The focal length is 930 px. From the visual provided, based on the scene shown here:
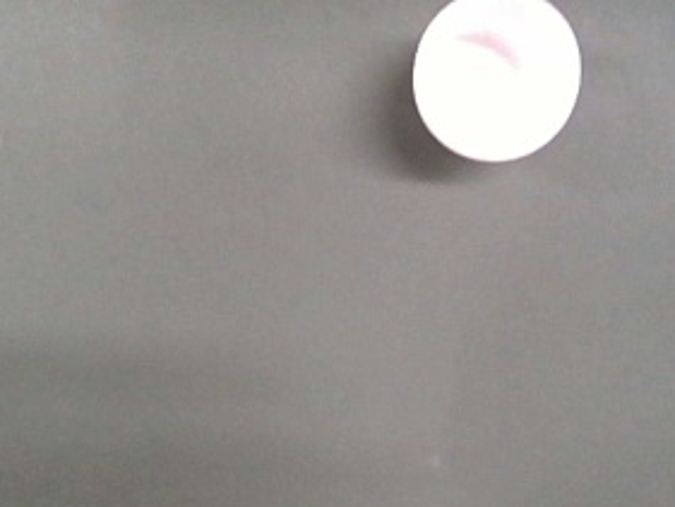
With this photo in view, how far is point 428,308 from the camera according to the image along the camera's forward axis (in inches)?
20.89

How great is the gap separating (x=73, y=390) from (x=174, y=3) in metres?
0.226

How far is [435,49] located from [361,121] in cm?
5.5

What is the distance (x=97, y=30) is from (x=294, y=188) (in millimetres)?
137

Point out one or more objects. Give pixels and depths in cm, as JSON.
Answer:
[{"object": "cup", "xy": [498, 75], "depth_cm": 51.0}]

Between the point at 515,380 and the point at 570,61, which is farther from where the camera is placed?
the point at 515,380

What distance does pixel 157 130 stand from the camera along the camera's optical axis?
519mm

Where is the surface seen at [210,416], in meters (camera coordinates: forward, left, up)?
(0.539, 0.074, -0.096)

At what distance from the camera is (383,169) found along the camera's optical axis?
52.1 cm

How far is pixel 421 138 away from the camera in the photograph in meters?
0.519

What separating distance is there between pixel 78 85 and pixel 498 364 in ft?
0.928

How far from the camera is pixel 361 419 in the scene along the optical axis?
53.9 cm

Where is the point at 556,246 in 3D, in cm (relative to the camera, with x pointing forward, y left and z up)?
(52.6, -12.3, 0.4)

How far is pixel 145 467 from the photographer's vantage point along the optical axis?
54.3 cm

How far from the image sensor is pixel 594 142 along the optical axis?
1.703 feet

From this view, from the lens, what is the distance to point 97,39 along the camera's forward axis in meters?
0.513

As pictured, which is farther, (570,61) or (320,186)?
(320,186)

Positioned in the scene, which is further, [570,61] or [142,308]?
[142,308]
